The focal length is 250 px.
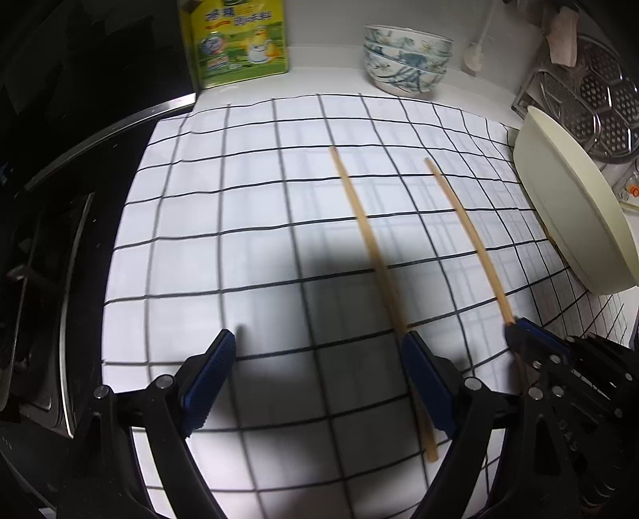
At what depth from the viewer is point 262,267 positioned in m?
0.143

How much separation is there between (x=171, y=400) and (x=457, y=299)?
16.7 centimetres

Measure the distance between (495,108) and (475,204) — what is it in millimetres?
395

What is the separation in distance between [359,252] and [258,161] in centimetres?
10.8

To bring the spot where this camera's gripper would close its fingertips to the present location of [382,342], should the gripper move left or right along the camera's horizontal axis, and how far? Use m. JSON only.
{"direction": "right", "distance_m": 0.036}

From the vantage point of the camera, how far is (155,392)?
0.198 ft

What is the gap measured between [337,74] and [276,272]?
1.089 feet

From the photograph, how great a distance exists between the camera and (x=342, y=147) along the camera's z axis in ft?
0.640

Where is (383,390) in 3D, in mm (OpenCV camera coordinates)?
(36, 68, 119)

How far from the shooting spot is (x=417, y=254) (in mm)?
157

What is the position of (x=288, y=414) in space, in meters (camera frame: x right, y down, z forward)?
(-0.015, 0.077, 0.110)

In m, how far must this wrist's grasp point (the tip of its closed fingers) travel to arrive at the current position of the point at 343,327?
0.014

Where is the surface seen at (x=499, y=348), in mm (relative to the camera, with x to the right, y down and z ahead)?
(127, 57, 131)

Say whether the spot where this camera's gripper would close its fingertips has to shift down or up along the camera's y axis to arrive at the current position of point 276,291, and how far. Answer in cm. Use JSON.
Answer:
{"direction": "up", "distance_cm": 2.1}

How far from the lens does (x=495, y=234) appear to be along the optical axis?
173 millimetres

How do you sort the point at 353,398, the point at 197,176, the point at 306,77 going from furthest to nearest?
the point at 306,77, the point at 197,176, the point at 353,398

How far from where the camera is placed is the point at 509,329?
0.133 meters

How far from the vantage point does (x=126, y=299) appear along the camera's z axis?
0.119m

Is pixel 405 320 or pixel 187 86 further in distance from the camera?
pixel 187 86

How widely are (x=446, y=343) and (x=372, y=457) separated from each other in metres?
0.082

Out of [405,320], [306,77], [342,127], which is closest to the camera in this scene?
[405,320]

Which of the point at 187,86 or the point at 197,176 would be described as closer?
the point at 197,176

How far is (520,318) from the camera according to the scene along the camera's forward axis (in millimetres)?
137

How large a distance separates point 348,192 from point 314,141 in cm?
6.4

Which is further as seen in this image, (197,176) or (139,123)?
(139,123)

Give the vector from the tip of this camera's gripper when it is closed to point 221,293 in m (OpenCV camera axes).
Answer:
(-0.056, -0.020, 0.003)

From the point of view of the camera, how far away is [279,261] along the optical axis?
14.6 centimetres
